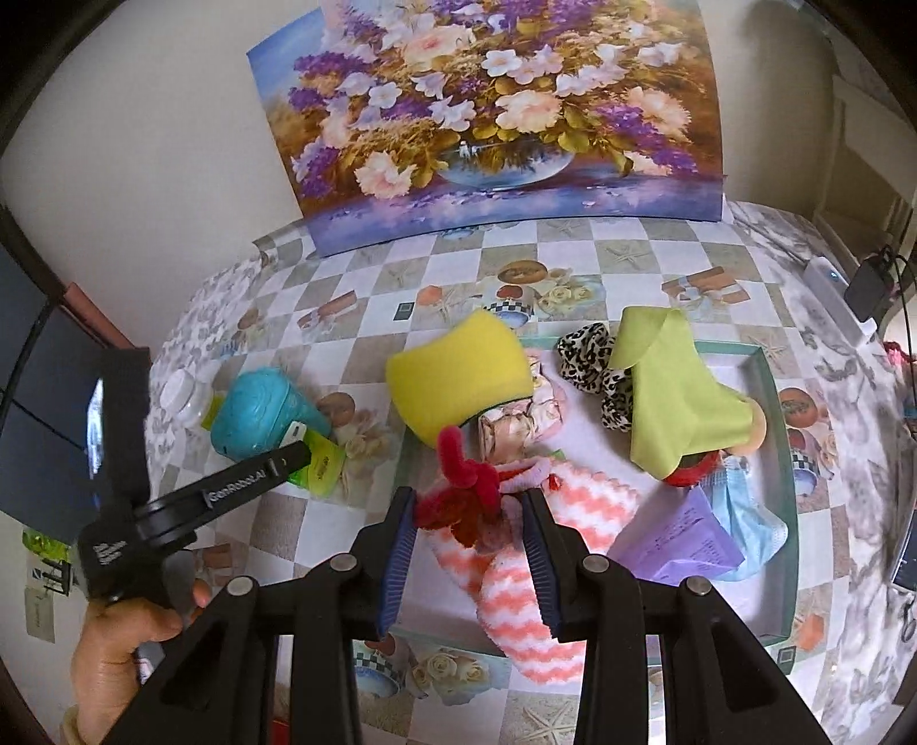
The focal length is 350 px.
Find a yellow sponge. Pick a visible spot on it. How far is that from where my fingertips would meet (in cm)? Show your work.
Where the fingertips would meet: pixel (467, 500), depth ≈ 12.9 cm
Yellow sponge: pixel (444, 381), depth ≈ 24.0 cm
Forward = object depth - fingertip depth = 24.0 - 12.9 = 11.1 cm
Right of the fingertips ≈ -1.5 cm
Down from the fingertips ≈ -5.2 cm
Distance = sqrt(forward^2 + right^2 + down^2) = sqrt(11.1^2 + (-1.5)^2 + (-5.2)^2) = 12.3 cm
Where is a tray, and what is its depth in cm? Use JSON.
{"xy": [437, 609], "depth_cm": 22.1}
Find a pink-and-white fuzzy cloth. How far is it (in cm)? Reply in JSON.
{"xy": [590, 502], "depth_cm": 15.8}
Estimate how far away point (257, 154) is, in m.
0.42
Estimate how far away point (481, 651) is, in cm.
18.0
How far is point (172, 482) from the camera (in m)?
0.36
